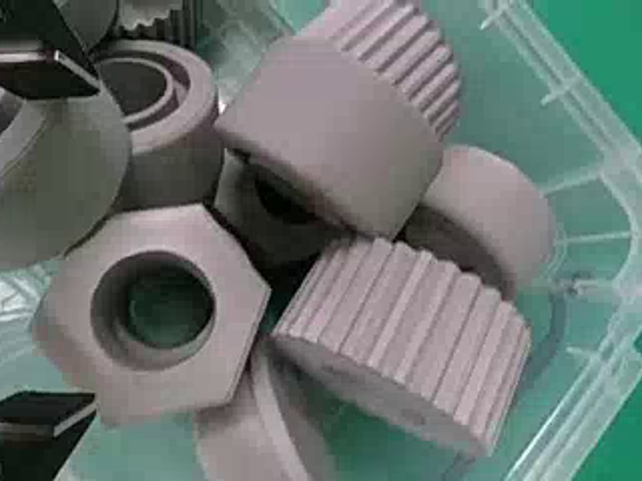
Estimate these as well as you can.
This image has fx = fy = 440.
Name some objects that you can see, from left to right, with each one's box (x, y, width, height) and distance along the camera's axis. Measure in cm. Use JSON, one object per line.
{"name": "gray hexagonal nut", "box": [32, 204, 239, 221], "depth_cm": 18.6}
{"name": "gray round plastic part", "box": [94, 40, 129, 170], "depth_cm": 21.9}
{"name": "gray round plastic part", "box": [195, 341, 142, 140], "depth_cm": 19.8}
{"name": "gray round plastic part", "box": [217, 0, 242, 238], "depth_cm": 16.3}
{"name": "gray round plastic part", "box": [271, 238, 261, 219], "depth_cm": 16.0}
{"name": "gray round plastic part", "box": [405, 144, 149, 155], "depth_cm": 22.7}

